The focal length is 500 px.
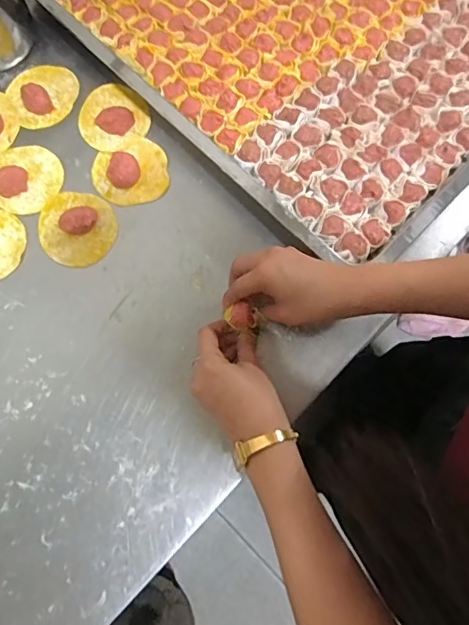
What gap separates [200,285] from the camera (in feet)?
1.711

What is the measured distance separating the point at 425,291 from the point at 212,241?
23.0cm

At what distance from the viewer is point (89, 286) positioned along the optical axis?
520mm

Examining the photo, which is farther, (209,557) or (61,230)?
(209,557)

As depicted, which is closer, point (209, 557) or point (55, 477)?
point (55, 477)

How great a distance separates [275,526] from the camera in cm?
38.6

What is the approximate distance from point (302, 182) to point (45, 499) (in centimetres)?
39.3

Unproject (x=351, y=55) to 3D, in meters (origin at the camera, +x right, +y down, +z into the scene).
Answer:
(0.128, -0.284, 0.536)

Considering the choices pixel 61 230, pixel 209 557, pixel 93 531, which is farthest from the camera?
pixel 209 557

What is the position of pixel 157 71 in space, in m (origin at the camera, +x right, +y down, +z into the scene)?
(-0.086, -0.268, 0.532)

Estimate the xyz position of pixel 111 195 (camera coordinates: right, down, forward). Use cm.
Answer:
(-13.6, -13.0, 53.9)

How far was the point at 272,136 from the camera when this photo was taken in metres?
0.522

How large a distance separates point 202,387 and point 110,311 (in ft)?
0.467

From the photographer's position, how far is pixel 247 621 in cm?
112.1

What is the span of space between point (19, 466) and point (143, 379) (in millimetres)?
141

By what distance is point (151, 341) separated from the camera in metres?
0.510

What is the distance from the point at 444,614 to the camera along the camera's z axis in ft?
0.716

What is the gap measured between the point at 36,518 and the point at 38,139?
398 millimetres

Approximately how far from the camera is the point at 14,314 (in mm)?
513

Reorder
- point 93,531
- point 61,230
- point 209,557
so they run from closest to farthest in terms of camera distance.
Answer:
1. point 93,531
2. point 61,230
3. point 209,557

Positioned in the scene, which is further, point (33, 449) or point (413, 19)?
point (413, 19)

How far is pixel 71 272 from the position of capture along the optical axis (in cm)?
52.2

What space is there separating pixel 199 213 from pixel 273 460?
0.269 meters
